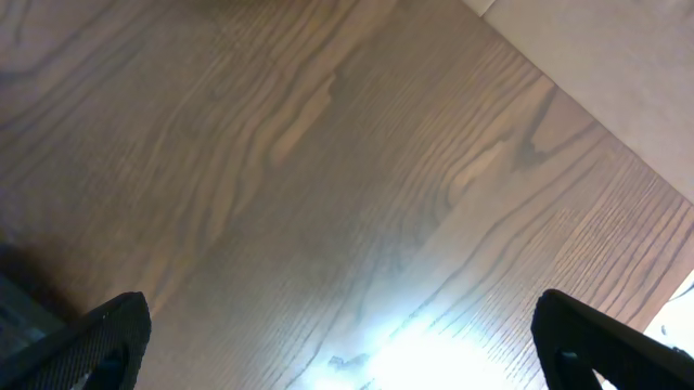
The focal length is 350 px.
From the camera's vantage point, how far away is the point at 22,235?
1.224ft

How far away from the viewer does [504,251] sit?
0.401 m

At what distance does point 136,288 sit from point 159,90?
0.217 metres

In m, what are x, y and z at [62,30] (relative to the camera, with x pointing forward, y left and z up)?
(0.372, 0.301, 0.174)

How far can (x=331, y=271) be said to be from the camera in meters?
0.391

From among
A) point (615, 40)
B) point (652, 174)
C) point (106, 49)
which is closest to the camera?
point (615, 40)

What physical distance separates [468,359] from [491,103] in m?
0.293

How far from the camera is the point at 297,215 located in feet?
1.272

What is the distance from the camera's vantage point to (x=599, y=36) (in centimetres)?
31.0

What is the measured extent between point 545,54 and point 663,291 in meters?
0.312

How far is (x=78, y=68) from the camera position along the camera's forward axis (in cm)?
37.4

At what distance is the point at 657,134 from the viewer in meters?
0.359

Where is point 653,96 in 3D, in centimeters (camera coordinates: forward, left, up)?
(32.4, -28.8, 9.0)

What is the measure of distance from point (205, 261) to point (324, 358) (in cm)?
17.0

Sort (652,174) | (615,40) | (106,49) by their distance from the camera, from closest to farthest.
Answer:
(615,40) → (106,49) → (652,174)

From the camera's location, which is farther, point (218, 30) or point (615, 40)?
point (218, 30)

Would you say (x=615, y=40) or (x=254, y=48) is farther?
(x=254, y=48)

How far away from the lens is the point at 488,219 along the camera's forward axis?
39.9cm

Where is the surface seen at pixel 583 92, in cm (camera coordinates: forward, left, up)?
(38.2, -26.4, 11.1)

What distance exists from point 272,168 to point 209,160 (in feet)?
0.225

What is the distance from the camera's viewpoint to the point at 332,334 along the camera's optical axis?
1.285 ft

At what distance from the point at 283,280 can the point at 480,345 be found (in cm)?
23.7
